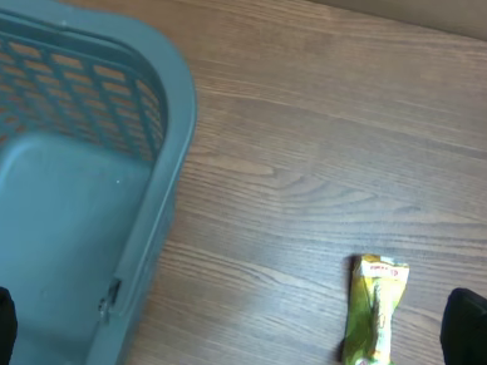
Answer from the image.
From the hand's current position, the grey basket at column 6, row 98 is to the left.
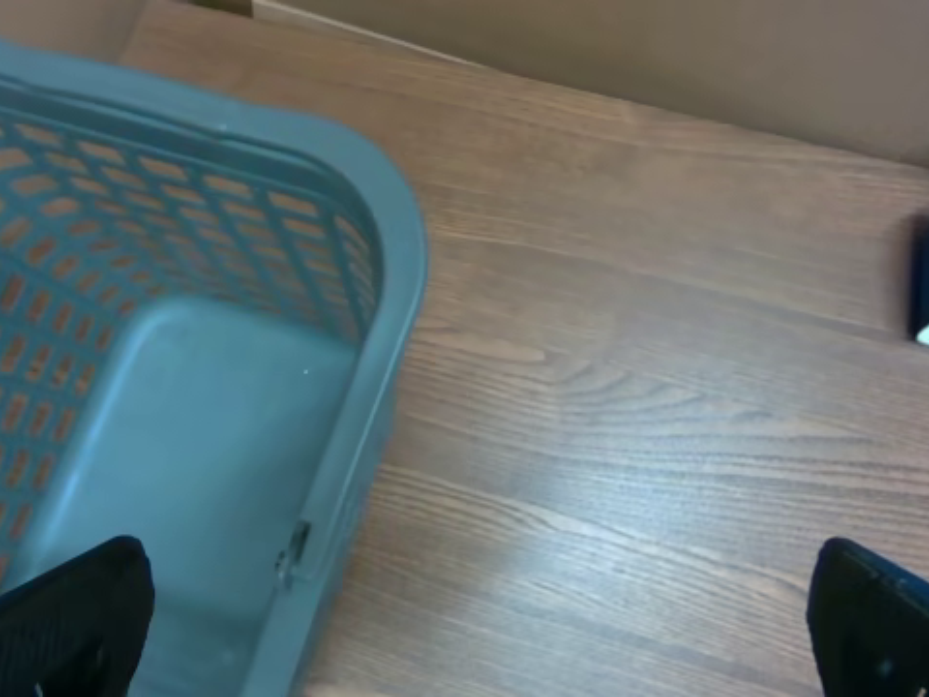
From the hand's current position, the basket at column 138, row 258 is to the left.
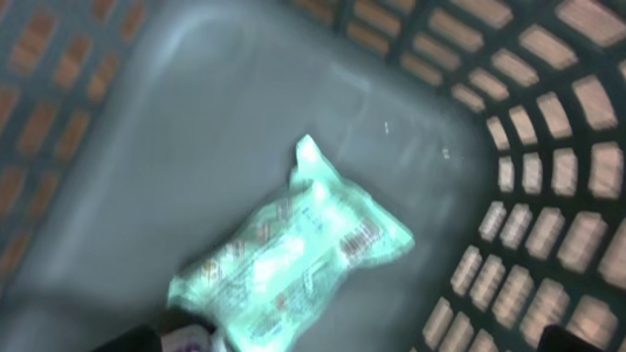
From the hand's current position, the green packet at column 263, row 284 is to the left.
